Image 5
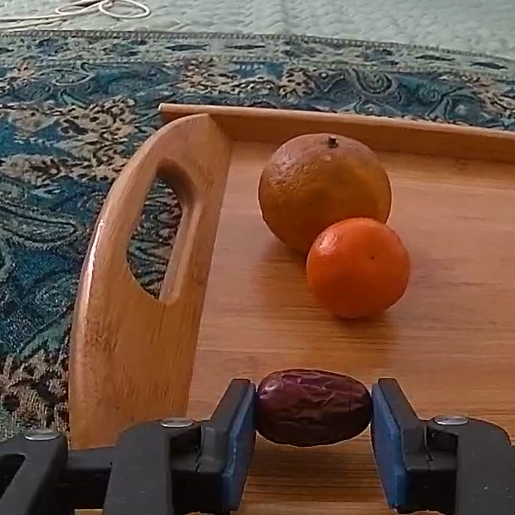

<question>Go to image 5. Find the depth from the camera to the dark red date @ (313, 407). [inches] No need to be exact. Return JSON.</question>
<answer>{"value_in": 6}</answer>
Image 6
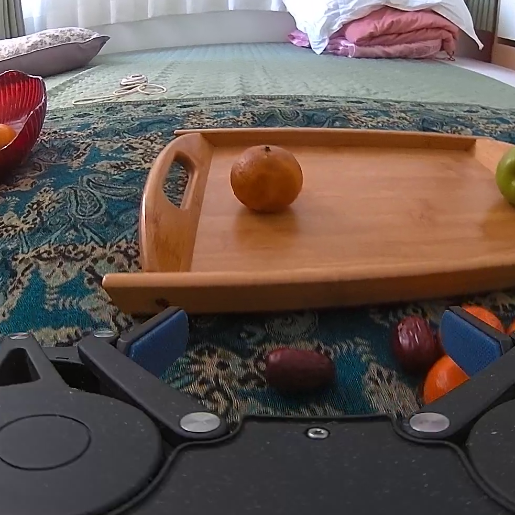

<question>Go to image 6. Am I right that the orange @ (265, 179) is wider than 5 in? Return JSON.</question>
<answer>{"value": false}</answer>
